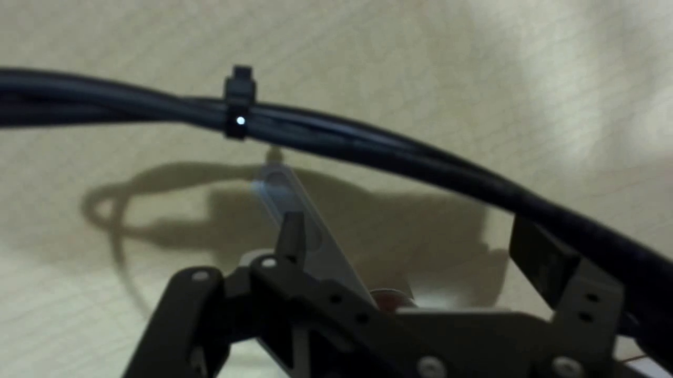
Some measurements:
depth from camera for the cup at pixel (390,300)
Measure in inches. About 8.7 inches
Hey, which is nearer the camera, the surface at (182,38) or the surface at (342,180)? The surface at (182,38)
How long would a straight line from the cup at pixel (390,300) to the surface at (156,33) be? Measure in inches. About 6.9 inches
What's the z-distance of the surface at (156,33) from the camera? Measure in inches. About 5.9 inches
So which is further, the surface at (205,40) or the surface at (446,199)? The surface at (446,199)
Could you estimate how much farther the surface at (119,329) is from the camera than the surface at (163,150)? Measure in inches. About 1.5 inches
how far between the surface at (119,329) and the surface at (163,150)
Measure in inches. About 4.3 inches
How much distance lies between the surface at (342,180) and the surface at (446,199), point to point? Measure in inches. About 2.4 inches
